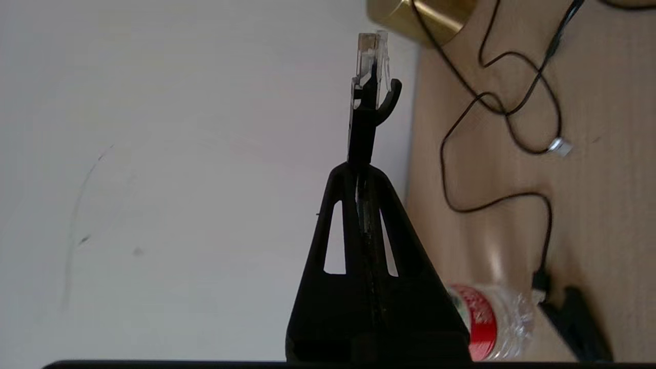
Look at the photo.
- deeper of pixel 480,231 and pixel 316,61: pixel 316,61
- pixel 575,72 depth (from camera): 310 mm
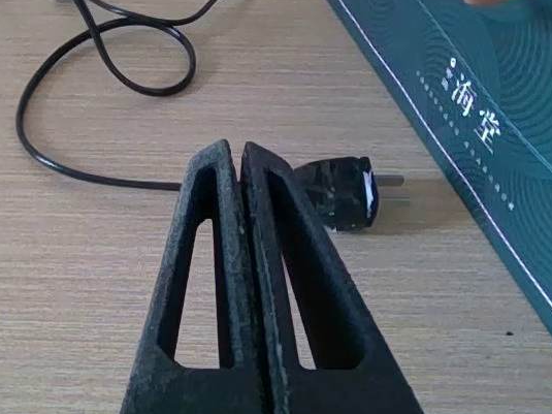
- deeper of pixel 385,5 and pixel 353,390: pixel 385,5
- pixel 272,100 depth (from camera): 348 mm
